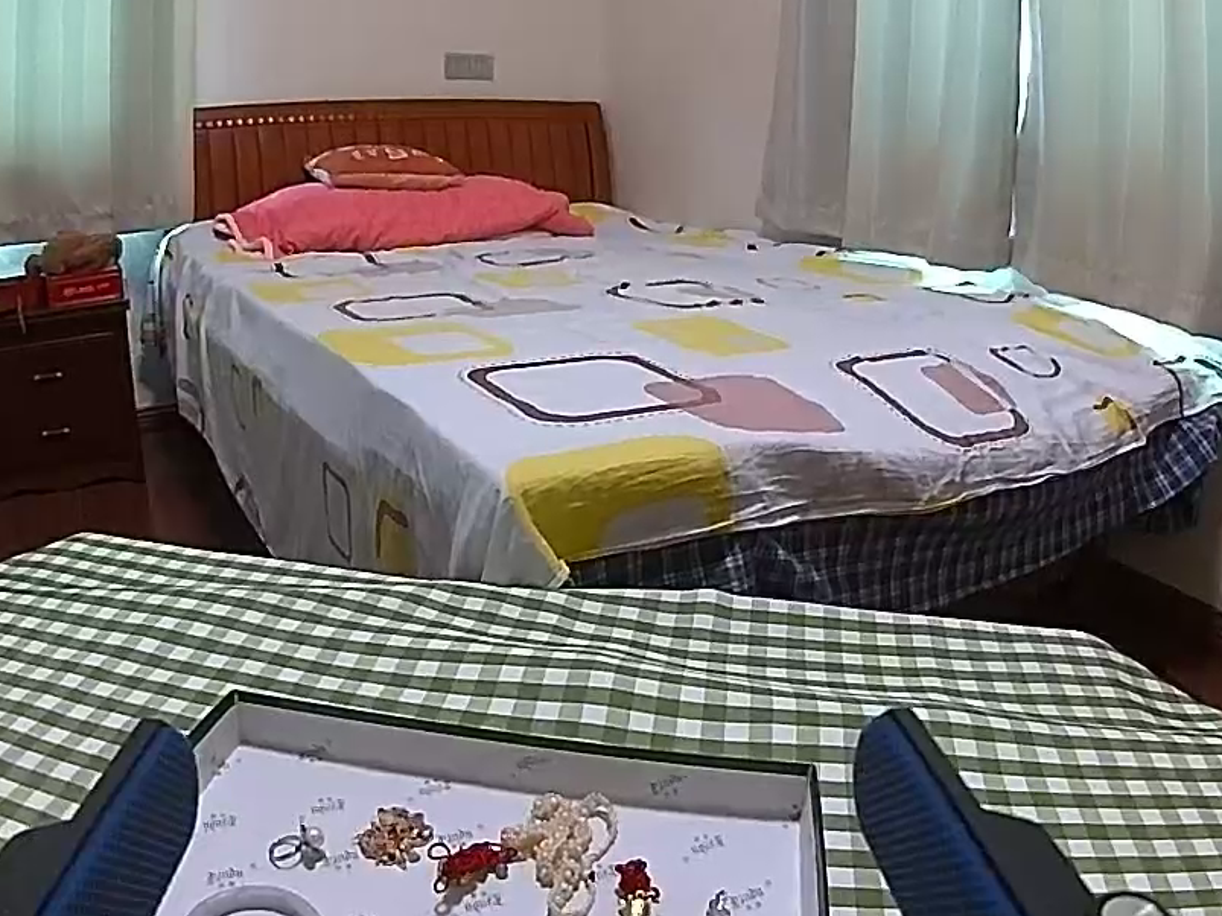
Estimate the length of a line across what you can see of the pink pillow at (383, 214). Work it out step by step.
Real span ≈ 94.3 cm
Opposite edges: (215, 222), (567, 206)
Apparent span = √((567 - 215)² + (222 - 206)²) = 352 px
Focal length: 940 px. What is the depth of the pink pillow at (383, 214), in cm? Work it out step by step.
Distance from the camera = focal length · real span / apparent span = 940 · 94.3 / 352 = 251.8 cm
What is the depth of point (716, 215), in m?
2.618
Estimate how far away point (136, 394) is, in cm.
247.7
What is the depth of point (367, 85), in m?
2.649
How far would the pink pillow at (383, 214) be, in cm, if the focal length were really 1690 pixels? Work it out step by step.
Distance from the camera = focal length · real span / apparent span = 1690 · 94.3 / 352 = 452.7 cm
